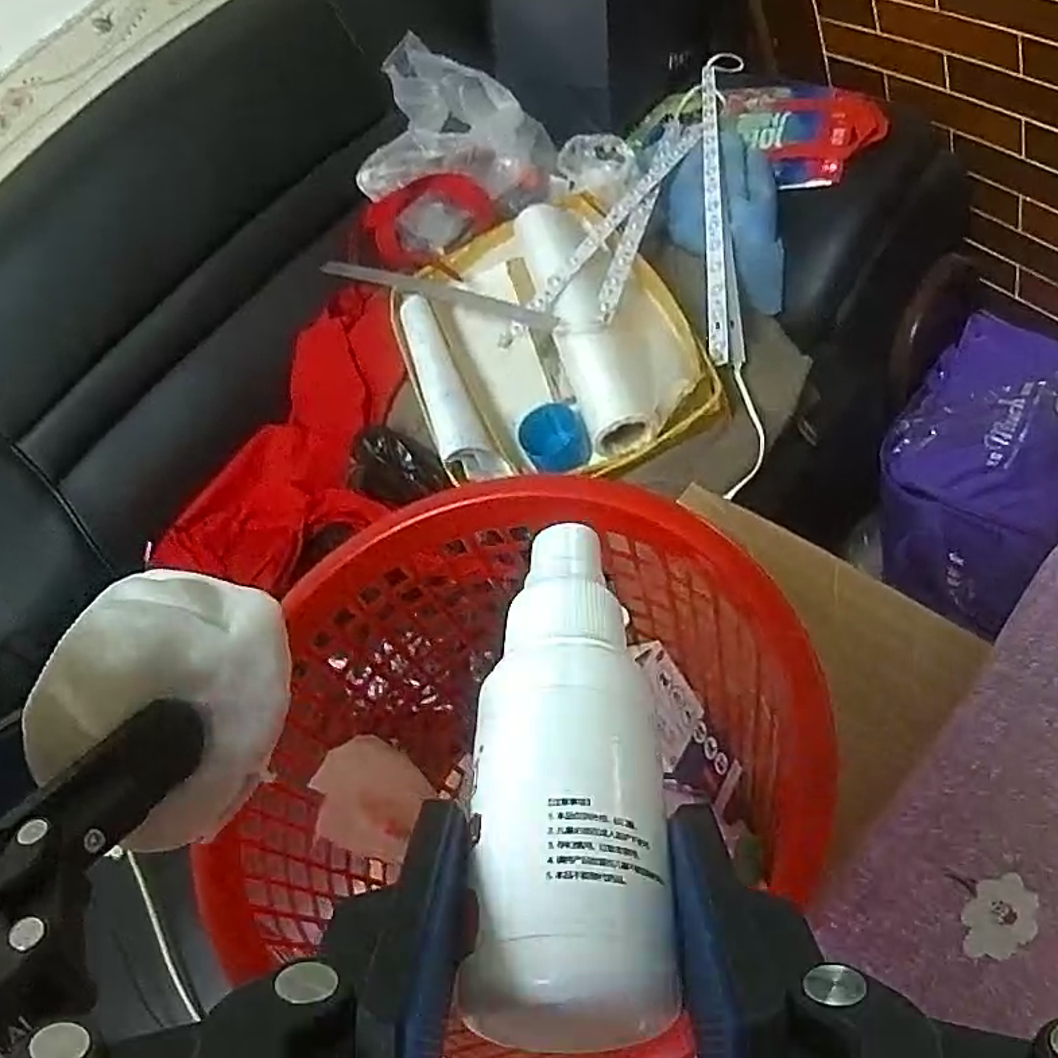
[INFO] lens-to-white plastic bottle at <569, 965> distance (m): 0.093
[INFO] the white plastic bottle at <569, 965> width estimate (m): 0.026
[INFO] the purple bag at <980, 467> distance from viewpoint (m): 0.812
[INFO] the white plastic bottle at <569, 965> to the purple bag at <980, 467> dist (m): 0.877
